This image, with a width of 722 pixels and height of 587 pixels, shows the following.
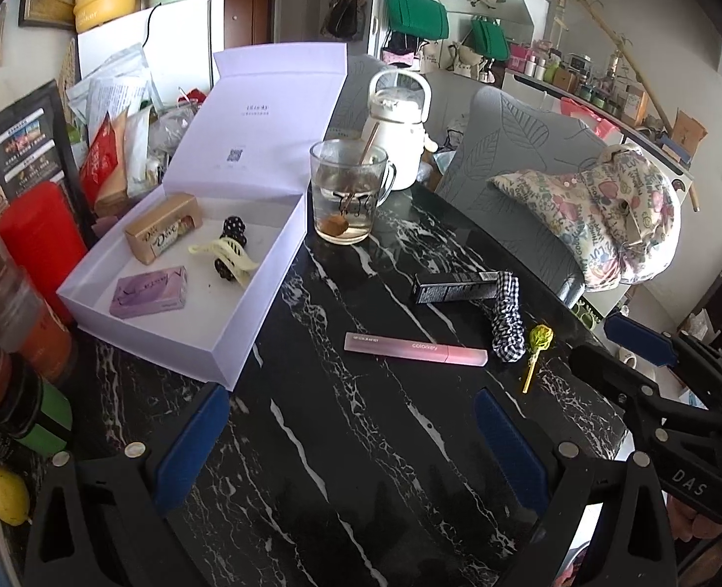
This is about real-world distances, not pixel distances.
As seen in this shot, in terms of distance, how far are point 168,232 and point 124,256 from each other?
7.0 centimetres

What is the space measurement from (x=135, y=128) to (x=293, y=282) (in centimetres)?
36.9

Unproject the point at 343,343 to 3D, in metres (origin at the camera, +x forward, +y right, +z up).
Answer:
(0.271, -0.015, -0.045)

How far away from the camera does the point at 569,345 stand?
0.967 feet

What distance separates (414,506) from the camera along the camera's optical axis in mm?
178

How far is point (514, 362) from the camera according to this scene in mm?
273

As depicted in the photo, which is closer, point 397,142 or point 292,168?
point 292,168

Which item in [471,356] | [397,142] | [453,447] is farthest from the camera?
[397,142]

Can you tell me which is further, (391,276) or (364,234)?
(364,234)

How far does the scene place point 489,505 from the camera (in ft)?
0.584

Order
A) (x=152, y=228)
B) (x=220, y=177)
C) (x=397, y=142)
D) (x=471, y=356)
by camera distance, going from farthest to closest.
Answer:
(x=397, y=142) > (x=220, y=177) > (x=152, y=228) > (x=471, y=356)

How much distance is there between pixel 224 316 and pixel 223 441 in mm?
122

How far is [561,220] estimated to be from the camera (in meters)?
0.395

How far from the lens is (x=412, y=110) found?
38.1cm

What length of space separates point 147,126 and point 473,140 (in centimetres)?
63.2

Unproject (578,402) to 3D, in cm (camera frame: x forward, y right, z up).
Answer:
(24.3, 22.9, -11.2)

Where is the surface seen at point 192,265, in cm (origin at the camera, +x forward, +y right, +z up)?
(31.3, -19.5, 3.3)

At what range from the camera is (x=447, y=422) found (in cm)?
22.7

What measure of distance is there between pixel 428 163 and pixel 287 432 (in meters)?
1.986

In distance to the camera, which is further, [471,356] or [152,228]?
[152,228]

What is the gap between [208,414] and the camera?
0.088 meters

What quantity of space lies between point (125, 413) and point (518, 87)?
196.3 cm

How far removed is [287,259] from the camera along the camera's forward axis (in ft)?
1.040
